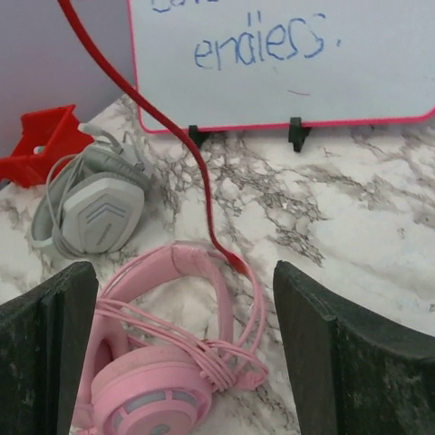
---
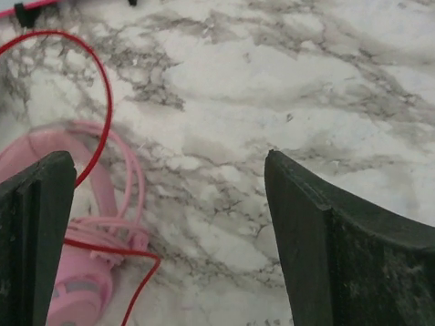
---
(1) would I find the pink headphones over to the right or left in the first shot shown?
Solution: left
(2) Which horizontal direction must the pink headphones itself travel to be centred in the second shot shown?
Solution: right
